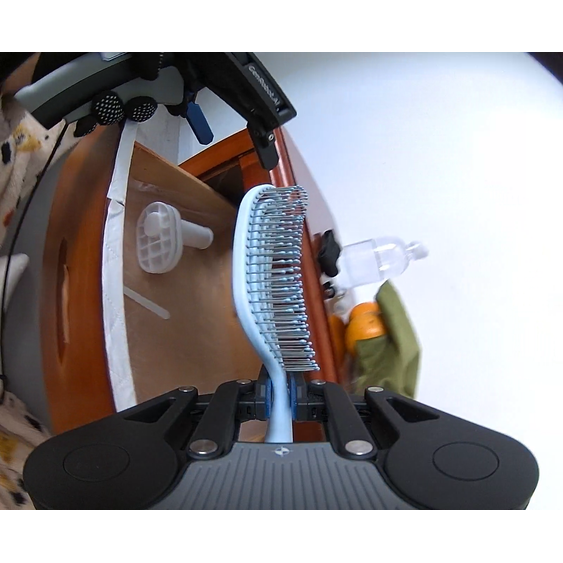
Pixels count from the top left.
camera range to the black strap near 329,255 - 27.4 cm
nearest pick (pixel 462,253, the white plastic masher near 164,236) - the white plastic masher near 164,236
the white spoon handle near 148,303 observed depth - 27.8 cm
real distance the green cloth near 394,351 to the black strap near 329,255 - 13.1 cm
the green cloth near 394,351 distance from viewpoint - 26.4 cm
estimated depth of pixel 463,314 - 54.3 cm
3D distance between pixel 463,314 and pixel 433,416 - 65.4 cm
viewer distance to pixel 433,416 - 6.2 cm
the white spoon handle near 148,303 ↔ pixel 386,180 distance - 70.4 cm
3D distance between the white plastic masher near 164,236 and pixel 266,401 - 23.8 cm
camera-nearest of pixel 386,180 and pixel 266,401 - pixel 266,401
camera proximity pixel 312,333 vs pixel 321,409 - pixel 321,409
